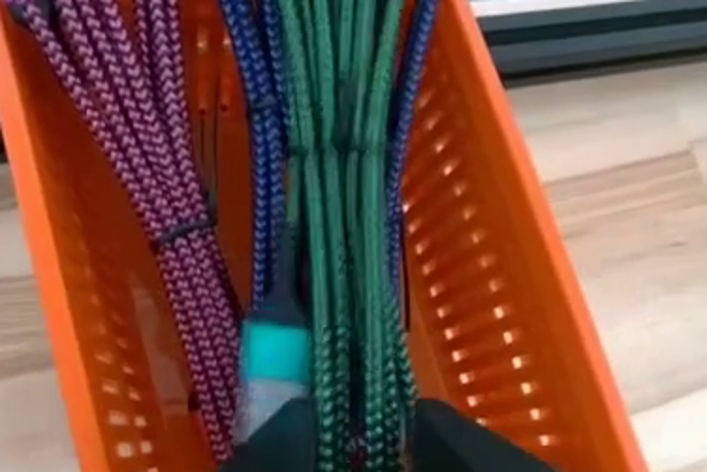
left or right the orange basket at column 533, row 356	right
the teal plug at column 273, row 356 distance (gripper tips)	1 in
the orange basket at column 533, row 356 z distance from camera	6 in
